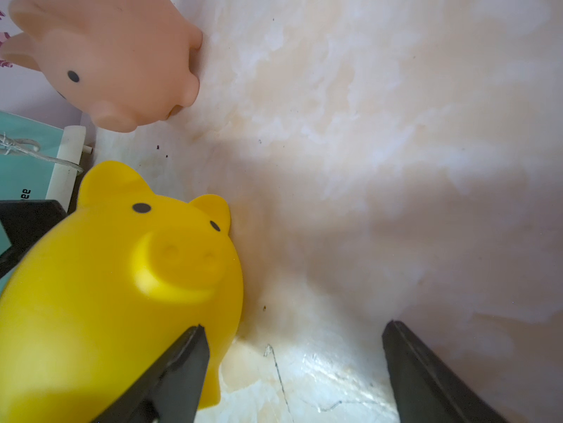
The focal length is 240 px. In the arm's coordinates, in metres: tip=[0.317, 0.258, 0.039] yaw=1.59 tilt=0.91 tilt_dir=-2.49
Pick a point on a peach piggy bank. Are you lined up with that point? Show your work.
Peach piggy bank: at (108, 50)
Going straight down, the gripper lands at: (331, 325)
Error right in the image ≈ -0.123 m
Error up in the image ≈ 0.157 m
Image right, in the arm's axes = (cos(yaw), sin(yaw)) = (cos(1.59), sin(1.59)) = (-0.019, 1.000)
Image up, in the arm's axes = (-sin(yaw), cos(yaw)) = (-1.000, -0.019)
Move = error right * image right + error up * image up = -0.123 * (-0.019, 1.000) + 0.157 * (-1.000, -0.019) = (-0.155, -0.126) m
New position = tip + move = (0.317, 0.258) + (-0.155, -0.126) = (0.162, 0.132) m
Distance to move = sqrt((-0.155)^2 + (-0.126)^2) = 0.200 m
Lined up (within 0.02 m)? 0.200 >= 0.02, so no
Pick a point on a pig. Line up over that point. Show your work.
Pig: at (131, 274)
Going straight down, the gripper lands at: (331, 325)
Error right in the image ≈ -0.052 m
Error up in the image ≈ 0.023 m
Image right, in the arm's axes = (cos(yaw), sin(yaw)) = (cos(1.59), sin(1.59)) = (-0.019, 1.000)
Image up, in the arm's axes = (-sin(yaw), cos(yaw)) = (-1.000, -0.019)
Move = error right * image right + error up * image up = -0.052 * (-0.019, 1.000) + 0.023 * (-1.000, -0.019) = (-0.022, -0.052) m
New position = tip + move = (0.317, 0.258) + (-0.022, -0.052) = (0.295, 0.206) m
Distance to move = sqrt((-0.022)^2 + (-0.052)^2) = 0.056 m
Lined up already (within 0.02 m)? 0.056 >= 0.02, so no
